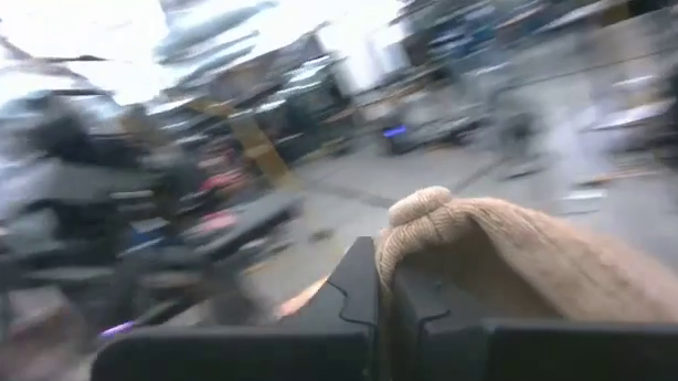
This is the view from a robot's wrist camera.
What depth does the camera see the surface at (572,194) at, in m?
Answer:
Its depth is about 2.289m.
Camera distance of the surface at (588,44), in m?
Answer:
It's about 2.767m away.
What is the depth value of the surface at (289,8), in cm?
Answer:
Maybe 506.9cm.
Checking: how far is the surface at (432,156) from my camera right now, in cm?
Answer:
Its depth is about 449.3cm.
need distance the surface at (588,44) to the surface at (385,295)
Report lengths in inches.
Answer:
That's roughly 138.3in.
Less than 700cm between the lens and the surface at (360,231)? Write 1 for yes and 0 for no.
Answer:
1
